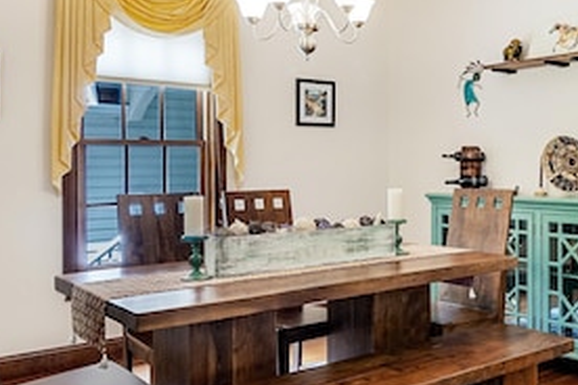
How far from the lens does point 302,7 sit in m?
2.99

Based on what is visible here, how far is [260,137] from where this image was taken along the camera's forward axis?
5090 mm

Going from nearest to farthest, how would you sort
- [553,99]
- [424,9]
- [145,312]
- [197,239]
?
[145,312]
[197,239]
[553,99]
[424,9]

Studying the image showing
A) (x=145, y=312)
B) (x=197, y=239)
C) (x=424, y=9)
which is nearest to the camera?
(x=145, y=312)

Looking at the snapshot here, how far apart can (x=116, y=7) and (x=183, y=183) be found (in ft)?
3.78

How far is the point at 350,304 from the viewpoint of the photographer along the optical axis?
298cm

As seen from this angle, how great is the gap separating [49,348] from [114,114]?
4.83ft

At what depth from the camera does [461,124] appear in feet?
16.7

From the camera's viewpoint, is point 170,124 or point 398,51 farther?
point 398,51

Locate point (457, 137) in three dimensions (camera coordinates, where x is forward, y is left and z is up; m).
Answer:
(5.14, -1.27, 0.41)

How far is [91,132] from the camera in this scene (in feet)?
14.8

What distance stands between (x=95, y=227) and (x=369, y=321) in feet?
7.41

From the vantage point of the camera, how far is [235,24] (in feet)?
15.9

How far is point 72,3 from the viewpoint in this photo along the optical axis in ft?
14.1

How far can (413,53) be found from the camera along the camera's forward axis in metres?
5.53

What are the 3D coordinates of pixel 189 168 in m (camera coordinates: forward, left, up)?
(4.85, 0.64, 0.15)

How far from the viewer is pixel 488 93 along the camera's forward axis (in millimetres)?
4869

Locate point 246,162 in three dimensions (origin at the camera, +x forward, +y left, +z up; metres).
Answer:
(5.02, 0.28, 0.20)

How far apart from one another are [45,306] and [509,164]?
3091 millimetres

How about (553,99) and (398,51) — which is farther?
(398,51)

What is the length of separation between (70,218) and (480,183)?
2648mm

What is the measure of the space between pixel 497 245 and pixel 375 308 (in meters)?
0.83

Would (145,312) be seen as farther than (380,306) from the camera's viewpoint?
No
